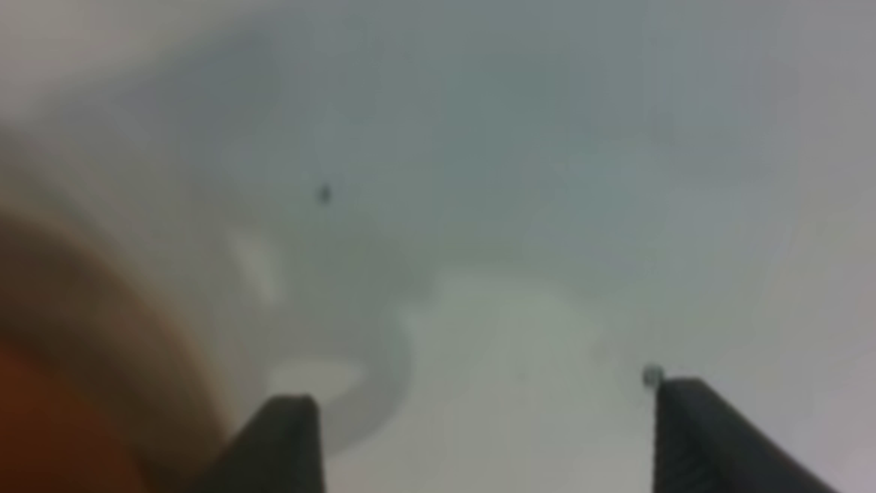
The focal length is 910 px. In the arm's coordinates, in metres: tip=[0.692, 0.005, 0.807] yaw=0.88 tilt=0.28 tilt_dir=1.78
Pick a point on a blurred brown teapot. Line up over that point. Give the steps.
Blurred brown teapot: pixel (30, 438)
Spot straight below the gripper: (407, 321)
Offset right in the picture: about -0.063 m
Offset up in the picture: about -0.016 m
Picture right, in the arm's axes = (cos(yaw), sin(yaw)) = (cos(0.88), sin(0.88)) = (0.637, 0.771)
Picture up, in the arm's axes = (-sin(yaw), cos(yaw)) = (-0.771, 0.637)
Move = offset right * picture right + offset up * picture up = -0.063 * (0.637, 0.771) + (-0.016) * (-0.771, 0.637) = (-0.028, -0.059) m
New position = tip + move = (0.692, 0.005) + (-0.028, -0.059) = (0.664, -0.054) m
Distance to move = sqrt((-0.028)^2 + (-0.059)^2) = 0.065 m
Lined up to begin with (within 0.02 m)? 0.065 >= 0.02, so no
